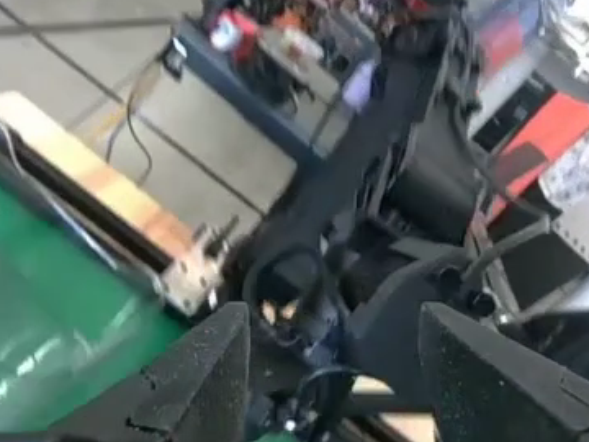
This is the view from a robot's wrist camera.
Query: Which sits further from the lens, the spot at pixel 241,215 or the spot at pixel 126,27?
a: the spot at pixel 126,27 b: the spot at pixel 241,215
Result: a
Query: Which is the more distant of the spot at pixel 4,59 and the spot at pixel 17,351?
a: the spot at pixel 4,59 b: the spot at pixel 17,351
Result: a
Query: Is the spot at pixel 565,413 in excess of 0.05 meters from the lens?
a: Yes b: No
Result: a
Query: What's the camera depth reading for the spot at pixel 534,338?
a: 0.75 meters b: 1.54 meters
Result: b
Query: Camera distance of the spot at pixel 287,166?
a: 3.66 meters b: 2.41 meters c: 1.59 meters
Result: a
